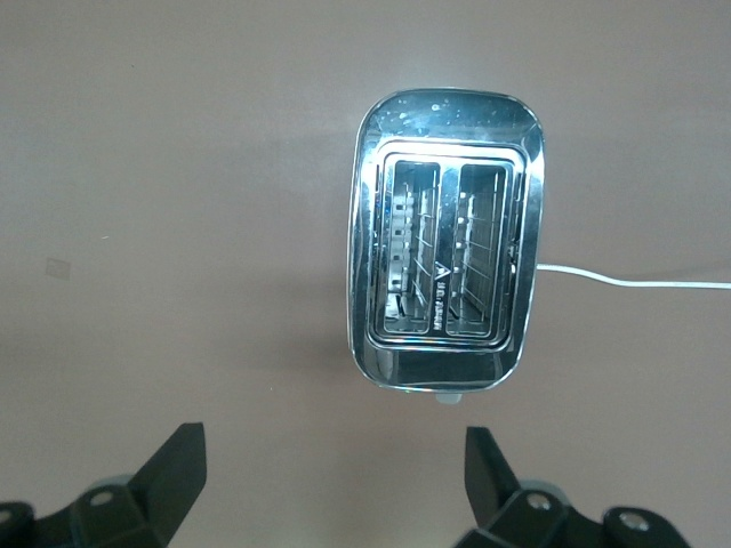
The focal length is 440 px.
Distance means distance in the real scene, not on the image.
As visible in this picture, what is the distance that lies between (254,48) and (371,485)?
56.7 cm

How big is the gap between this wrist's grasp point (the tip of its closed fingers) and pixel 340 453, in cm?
45.7

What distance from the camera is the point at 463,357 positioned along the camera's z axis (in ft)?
1.218

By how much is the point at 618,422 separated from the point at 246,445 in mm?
493

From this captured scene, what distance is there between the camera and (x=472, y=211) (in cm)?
43.6

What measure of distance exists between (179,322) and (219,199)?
16.4 centimetres

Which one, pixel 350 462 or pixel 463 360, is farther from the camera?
pixel 350 462

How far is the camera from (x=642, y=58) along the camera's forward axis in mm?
504

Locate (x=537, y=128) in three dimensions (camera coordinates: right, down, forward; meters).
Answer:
(0.131, -0.114, 0.340)

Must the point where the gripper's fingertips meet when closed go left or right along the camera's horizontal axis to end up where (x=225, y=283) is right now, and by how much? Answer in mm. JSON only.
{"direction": "left", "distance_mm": 166}

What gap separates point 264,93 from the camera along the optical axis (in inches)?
20.05

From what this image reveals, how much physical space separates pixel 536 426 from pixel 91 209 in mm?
624

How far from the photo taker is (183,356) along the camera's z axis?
22.13 inches

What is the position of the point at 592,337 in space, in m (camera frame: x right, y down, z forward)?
(0.284, 0.078, 0.558)

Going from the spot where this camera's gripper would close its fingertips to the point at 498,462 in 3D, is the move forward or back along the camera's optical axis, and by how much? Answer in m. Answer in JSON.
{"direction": "back", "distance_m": 0.043}

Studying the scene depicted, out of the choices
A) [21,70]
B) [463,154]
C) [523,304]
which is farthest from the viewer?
[21,70]

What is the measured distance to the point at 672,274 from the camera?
1.787ft

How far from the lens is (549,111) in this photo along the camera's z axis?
0.513 m

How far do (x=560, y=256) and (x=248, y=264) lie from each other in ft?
1.256

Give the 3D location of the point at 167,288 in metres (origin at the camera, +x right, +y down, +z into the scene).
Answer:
(-0.250, 0.016, 0.547)

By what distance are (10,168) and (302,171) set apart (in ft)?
1.143

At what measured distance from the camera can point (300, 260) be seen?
54.1 cm

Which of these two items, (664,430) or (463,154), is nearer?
(463,154)

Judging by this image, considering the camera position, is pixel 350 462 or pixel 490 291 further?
pixel 350 462

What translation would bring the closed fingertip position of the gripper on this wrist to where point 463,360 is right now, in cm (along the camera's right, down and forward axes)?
(9.0, 1.1, 20.8)

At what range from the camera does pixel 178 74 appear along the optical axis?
50.6 cm

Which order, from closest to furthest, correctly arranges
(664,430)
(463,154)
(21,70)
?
1. (463,154)
2. (21,70)
3. (664,430)
